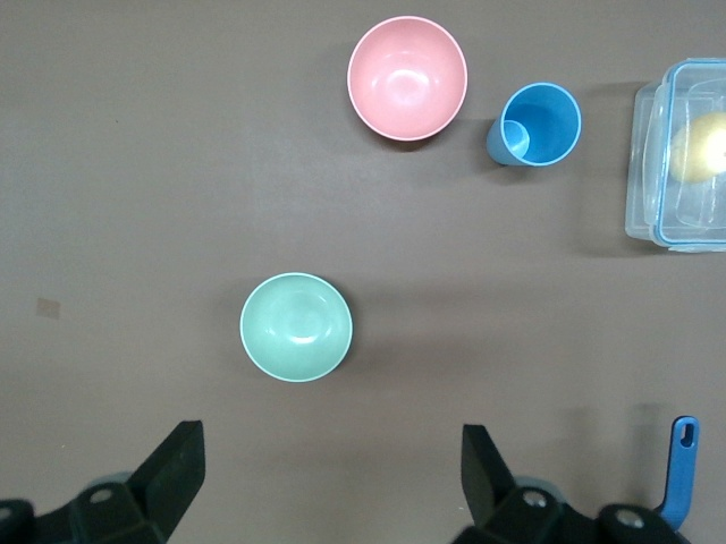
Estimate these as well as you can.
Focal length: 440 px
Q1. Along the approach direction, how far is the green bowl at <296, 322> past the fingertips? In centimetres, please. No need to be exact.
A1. 40 centimetres

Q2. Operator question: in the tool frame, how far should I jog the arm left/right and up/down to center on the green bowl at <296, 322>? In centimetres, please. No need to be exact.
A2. 7 centimetres left and 5 centimetres down

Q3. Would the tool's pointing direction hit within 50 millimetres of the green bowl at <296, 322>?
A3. No

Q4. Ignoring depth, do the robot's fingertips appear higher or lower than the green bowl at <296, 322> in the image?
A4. Lower

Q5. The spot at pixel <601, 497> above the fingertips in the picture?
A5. No

